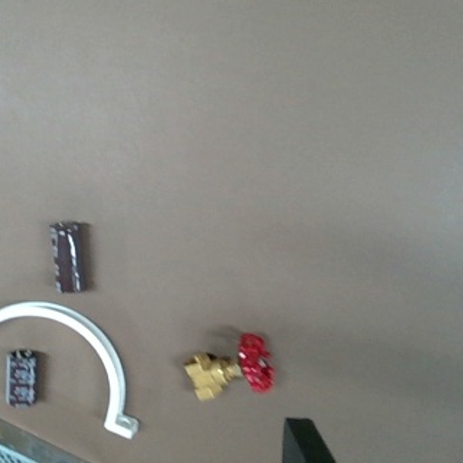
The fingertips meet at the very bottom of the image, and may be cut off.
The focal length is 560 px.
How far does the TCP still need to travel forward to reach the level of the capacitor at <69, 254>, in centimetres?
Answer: It's 33.3cm.
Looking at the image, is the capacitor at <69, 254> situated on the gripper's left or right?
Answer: Left.
